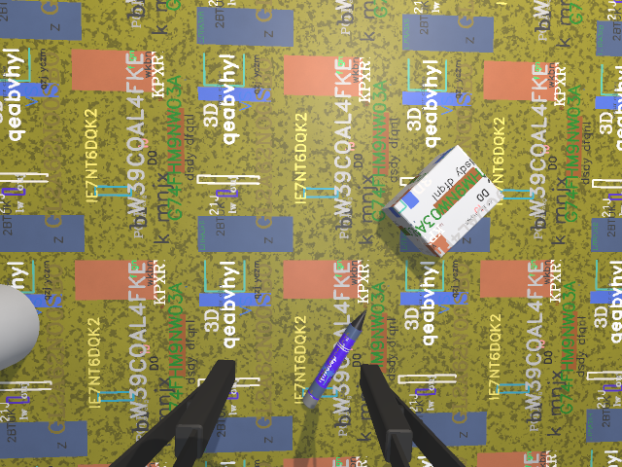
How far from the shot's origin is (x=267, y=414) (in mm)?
227

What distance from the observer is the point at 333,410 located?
0.752 feet

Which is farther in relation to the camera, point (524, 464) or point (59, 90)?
point (524, 464)

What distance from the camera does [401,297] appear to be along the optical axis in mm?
229

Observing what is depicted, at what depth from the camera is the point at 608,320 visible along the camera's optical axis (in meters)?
0.237

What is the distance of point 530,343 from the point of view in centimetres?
23.5

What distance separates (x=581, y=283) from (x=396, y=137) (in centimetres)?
21.6

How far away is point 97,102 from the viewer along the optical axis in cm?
21.6

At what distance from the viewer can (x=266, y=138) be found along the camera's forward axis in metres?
0.222

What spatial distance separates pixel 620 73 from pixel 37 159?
516 millimetres

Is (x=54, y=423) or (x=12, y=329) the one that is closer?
(x=12, y=329)

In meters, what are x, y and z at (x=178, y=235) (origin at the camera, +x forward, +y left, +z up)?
(0.221, 0.114, -0.002)

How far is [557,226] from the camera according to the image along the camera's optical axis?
233 millimetres

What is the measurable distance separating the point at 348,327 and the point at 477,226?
0.480 feet

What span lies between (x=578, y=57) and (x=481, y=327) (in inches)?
10.12

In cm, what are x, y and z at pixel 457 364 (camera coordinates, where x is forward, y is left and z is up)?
(23.2, -13.2, -11.8)
